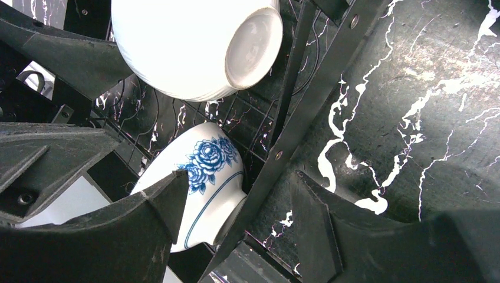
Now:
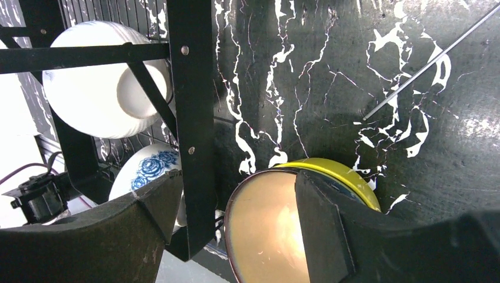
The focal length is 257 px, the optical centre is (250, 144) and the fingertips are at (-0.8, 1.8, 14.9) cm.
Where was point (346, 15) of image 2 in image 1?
out of view
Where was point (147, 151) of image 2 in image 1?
[206, 130]
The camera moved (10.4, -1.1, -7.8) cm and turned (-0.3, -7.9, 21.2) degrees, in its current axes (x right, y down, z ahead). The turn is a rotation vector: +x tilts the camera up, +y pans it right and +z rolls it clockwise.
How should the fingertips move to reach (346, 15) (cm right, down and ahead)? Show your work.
Same point in image 1: out of view, so can't triangulate
Depth by eye ≈ 18.5 cm
Right of the camera = (x − centre x) × depth / focal length = (346 − 250) × 18.5 / 257 = 6.9 cm
Down from the camera = (y − centre y) × depth / focal length = (15 − 144) × 18.5 / 257 = -9.3 cm
Offset = (right, down, depth) − fingertips = (6.9, -9.3, 18.5) − (-0.8, 1.8, 14.9) = (7.7, -11.1, 3.6) cm
Between the fingers? no
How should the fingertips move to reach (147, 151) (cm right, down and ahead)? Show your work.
Same point in image 1: (206, 130)
Lens distortion: small
With the camera's turn undone = (206, 130) rotated by (0.3, 7.9, -21.2) degrees = (239, 139)
Shift in x = 239 − 147 = 92 px
Pixels from centre = 239 − 250 = -11 px
Depth = (focal length × move right − pixels from centre × move ahead) / shift = (257 × 10.4 − (-11) × (-7.8)) / 92 = (2672.8 − 85.8) / 92 = 2587 / 92 = 28.1 cm
Right of the camera = (x − centre x) × depth / focal length = (147 − 250) × 28.1 / 257 = -11.3 cm
Down from the camera = (y − centre y) × depth / focal length = (151 − 144) × 28.1 / 257 = 0.8 cm
Offset = (right, down, depth) − fingertips = (-11.3, 0.8, 28.1) − (-0.8, 1.8, 14.9) = (-10.5, -1.0, 13.2) cm
Between the fingers? no
